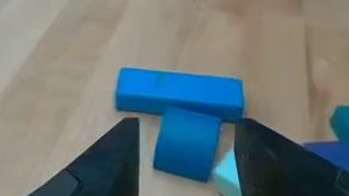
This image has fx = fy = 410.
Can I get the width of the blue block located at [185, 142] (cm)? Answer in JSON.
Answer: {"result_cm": 3.2}
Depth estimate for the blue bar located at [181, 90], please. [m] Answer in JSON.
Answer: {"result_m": 0.237}
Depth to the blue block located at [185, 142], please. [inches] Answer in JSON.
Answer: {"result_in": 8.1}
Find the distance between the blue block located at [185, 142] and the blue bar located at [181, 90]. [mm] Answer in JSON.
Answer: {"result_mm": 40}
